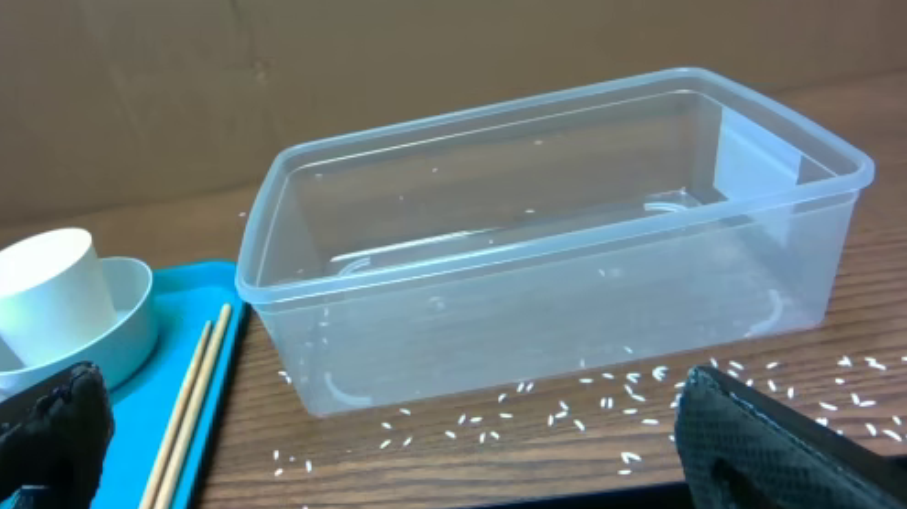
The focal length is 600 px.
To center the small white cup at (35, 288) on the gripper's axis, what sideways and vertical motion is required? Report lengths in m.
left: 0.214 m and down: 0.135 m

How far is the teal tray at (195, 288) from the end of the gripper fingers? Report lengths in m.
about 0.420 m

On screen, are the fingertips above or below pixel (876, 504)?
above

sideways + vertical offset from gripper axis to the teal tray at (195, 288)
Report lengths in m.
left: 0.160 m and down: 0.209 m

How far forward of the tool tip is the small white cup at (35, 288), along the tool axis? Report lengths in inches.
about 8.7 in

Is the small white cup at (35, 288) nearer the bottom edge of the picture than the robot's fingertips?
no

